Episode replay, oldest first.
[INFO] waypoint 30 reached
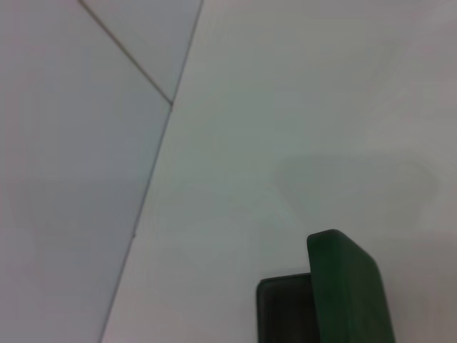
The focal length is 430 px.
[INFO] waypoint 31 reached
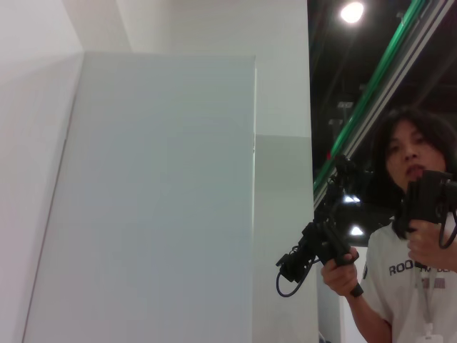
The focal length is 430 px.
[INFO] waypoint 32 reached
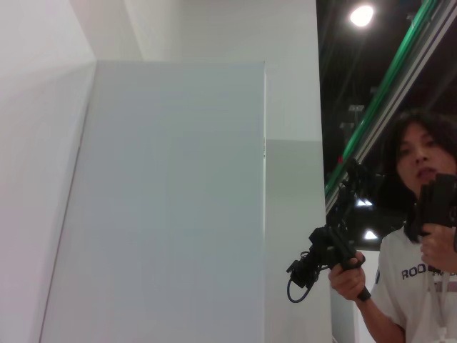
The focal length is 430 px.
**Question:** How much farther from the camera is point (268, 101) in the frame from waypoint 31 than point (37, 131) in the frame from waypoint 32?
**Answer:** 60.9in

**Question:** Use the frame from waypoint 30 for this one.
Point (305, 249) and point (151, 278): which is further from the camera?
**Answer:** point (151, 278)

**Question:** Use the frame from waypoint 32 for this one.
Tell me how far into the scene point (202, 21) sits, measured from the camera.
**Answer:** 96.6in

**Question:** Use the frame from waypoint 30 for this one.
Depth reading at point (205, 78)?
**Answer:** 17.5in

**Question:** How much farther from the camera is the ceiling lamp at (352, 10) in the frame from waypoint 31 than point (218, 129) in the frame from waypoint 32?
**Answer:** 107.7in

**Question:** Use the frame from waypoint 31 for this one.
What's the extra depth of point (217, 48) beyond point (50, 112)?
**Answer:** 61.8in

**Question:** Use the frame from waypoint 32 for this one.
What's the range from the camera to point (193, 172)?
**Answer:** 34.3in

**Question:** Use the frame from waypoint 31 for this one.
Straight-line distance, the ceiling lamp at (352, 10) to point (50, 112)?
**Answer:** 133.8in

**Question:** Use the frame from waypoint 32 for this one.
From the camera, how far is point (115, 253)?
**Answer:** 31.6in

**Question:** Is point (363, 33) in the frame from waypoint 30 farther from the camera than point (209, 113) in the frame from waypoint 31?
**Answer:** nope

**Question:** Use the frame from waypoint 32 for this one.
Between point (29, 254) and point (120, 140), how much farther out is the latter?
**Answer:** 7.3in

